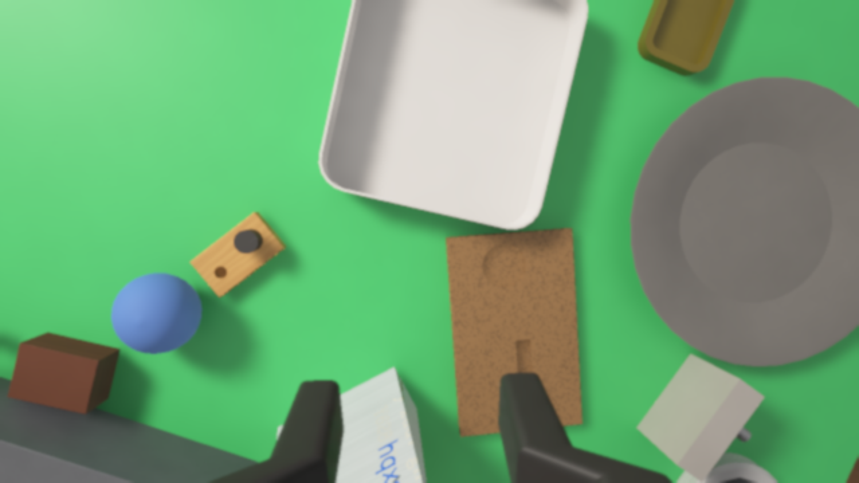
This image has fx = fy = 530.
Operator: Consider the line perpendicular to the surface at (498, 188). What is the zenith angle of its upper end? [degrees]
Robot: 0 degrees
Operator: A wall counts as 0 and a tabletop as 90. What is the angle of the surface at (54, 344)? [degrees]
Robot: 1 degree
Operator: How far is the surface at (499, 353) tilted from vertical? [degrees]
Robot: 90 degrees
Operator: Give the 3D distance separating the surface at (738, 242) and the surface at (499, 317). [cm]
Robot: 20.5 cm
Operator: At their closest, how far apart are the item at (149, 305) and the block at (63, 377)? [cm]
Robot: 2.4 cm
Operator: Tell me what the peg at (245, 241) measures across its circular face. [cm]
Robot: 1.7 cm
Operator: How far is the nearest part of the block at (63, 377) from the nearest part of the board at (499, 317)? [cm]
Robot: 25.3 cm
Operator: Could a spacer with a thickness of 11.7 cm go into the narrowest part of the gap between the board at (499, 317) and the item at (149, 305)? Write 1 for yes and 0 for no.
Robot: 1
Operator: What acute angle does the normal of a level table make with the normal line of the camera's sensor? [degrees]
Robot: 6 degrees
